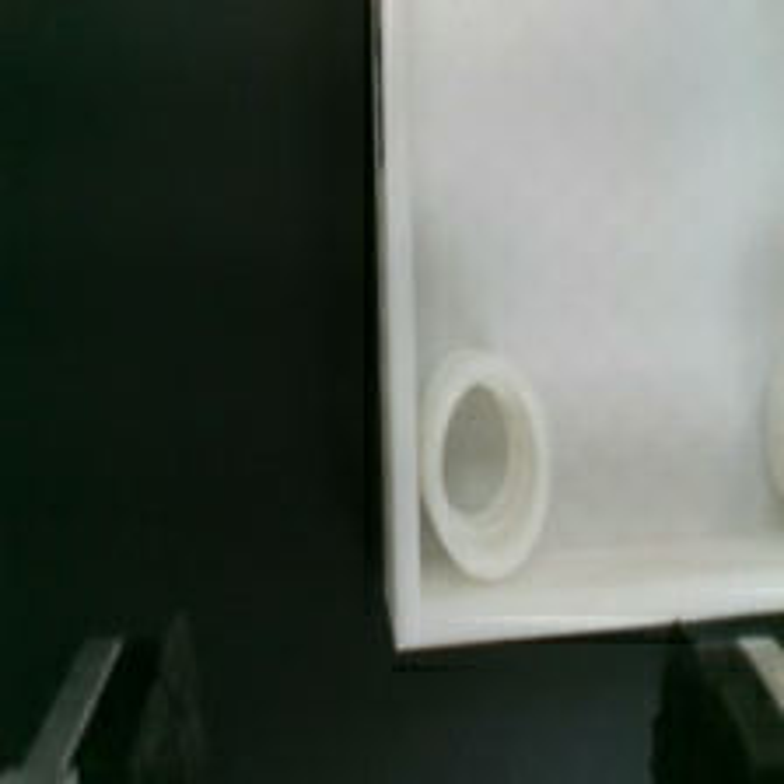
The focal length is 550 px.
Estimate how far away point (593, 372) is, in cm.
17.4
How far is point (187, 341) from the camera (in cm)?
16.0
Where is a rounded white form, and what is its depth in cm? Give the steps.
Pixel: (495, 544)
Endpoints: (421, 465), (547, 465)
Apparent size = 547 − 421 = 126 px
Real size ≈ 3.3 cm
Depth = focal length × real size ÷ apparent size = 550 × 3.3 ÷ 126 = 14.4 cm
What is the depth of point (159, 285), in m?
0.16
